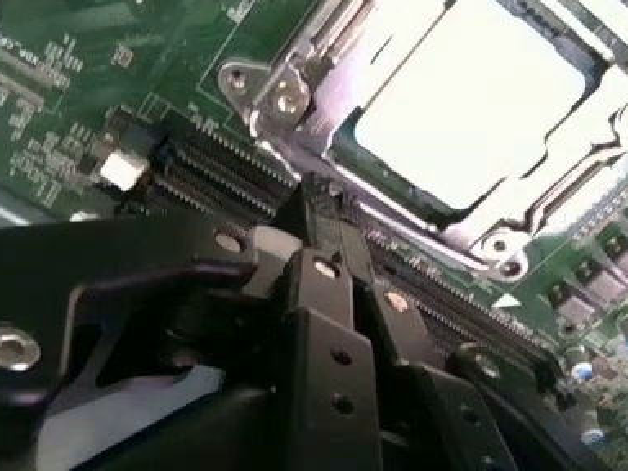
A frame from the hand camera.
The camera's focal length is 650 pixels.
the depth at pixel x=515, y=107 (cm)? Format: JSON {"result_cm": 16}
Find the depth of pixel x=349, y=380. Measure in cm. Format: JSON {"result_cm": 9}
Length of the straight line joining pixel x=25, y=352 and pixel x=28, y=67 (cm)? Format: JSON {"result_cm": 11}
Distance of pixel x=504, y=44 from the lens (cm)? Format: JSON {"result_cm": 15}
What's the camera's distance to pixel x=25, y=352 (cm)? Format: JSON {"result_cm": 7}
